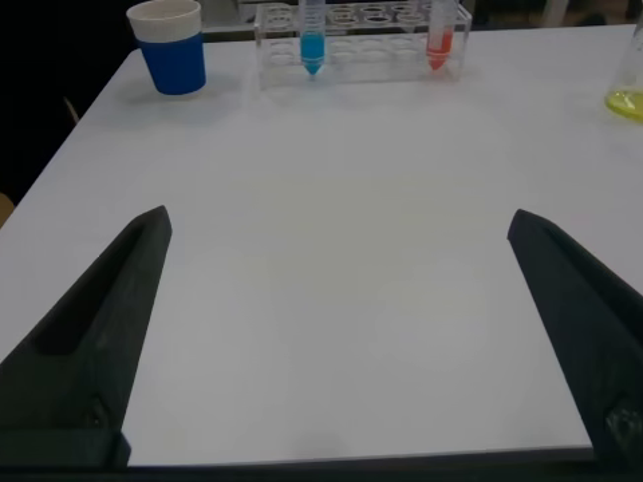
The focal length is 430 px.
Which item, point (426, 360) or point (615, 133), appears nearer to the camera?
point (426, 360)

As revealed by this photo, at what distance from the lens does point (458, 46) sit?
50.0 cm

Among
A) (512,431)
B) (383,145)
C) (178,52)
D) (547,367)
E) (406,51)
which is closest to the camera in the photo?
(512,431)

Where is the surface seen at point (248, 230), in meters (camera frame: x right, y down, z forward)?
(-0.055, -0.008, 0.325)

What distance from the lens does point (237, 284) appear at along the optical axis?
28.6 cm

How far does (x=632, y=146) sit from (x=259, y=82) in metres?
0.398

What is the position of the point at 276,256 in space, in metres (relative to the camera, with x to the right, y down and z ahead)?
(-0.032, 0.011, 0.306)

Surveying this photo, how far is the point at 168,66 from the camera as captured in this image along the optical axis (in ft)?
1.508

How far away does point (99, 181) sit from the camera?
374 millimetres

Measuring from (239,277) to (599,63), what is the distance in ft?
1.792

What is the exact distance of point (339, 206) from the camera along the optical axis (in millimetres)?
345

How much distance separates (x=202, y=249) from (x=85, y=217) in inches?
4.30

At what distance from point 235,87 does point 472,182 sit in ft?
0.990

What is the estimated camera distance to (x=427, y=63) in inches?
20.15

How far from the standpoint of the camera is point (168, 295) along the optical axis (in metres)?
0.280

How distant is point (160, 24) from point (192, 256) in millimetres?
267

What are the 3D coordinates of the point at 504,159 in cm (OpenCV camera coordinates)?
(16.4, -7.3, 39.4)

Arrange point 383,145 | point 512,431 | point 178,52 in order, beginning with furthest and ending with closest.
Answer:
point 178,52 > point 383,145 > point 512,431

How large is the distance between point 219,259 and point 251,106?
236 millimetres

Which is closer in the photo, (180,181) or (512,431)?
(512,431)

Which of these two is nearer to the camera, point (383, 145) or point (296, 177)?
point (296, 177)

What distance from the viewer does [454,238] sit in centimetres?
31.8

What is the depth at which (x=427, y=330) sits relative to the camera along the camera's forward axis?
0.261 m
